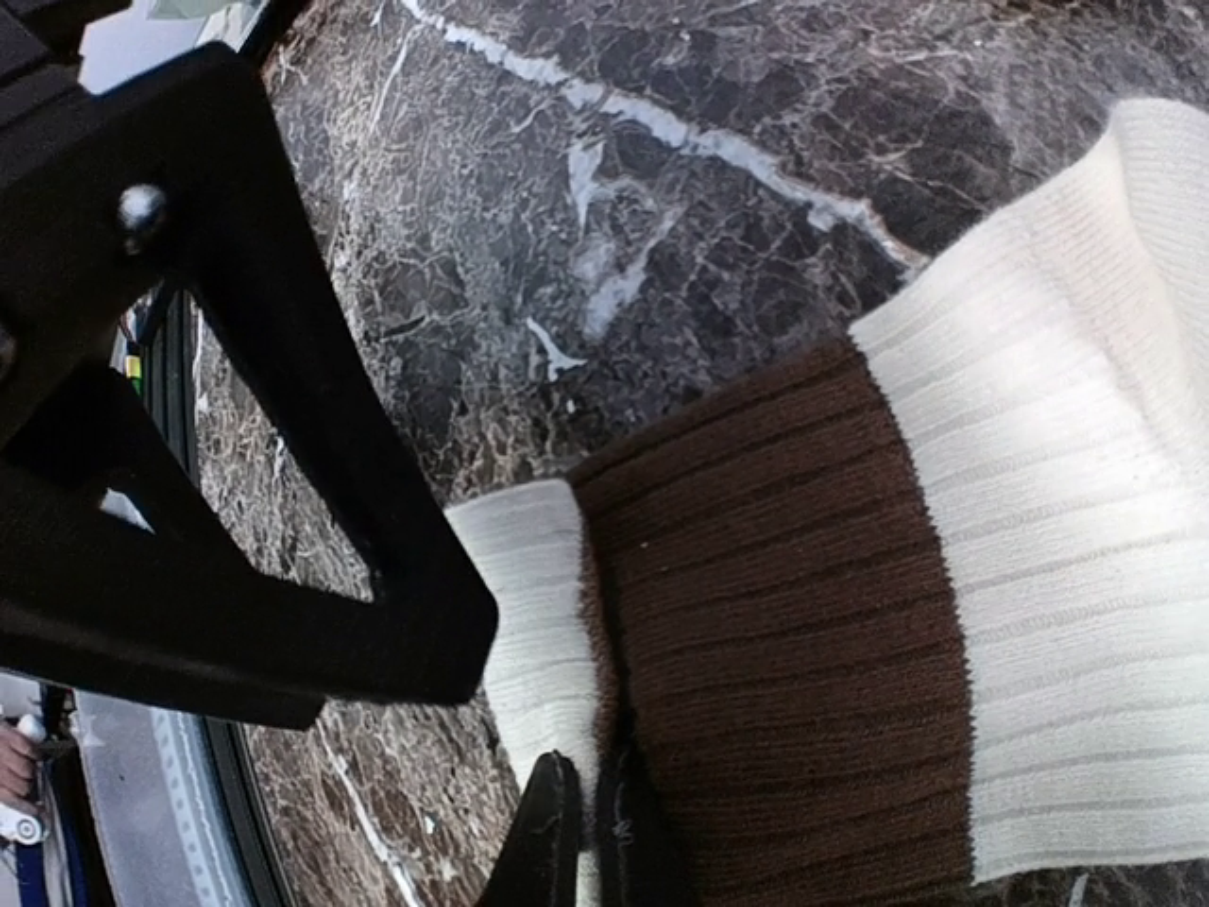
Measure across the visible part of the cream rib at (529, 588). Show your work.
Real span ~ 4.5 cm
Opposite edges: (508, 490), (567, 756)
Apparent span = sqrt((567 - 508)**2 + (756 - 490)**2) = 272 px
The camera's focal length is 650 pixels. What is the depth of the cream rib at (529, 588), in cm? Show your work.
Distance = focal length * real span / apparent span = 650 * 4.5 / 272 = 10.8 cm
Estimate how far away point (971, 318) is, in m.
0.069
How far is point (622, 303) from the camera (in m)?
0.108
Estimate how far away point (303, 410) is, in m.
0.068
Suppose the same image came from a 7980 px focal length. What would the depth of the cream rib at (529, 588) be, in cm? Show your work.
Distance = focal length * real span / apparent span = 7980 * 4.5 / 272 = 132.0 cm
